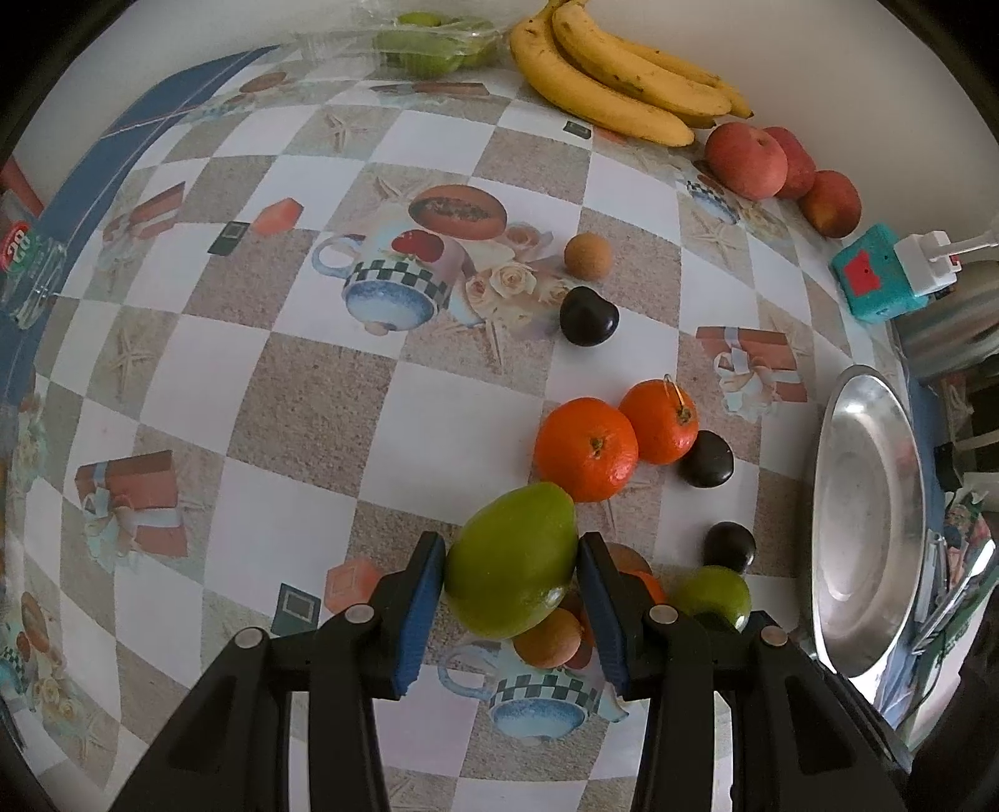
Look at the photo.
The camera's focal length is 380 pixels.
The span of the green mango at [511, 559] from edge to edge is 5.1 cm.
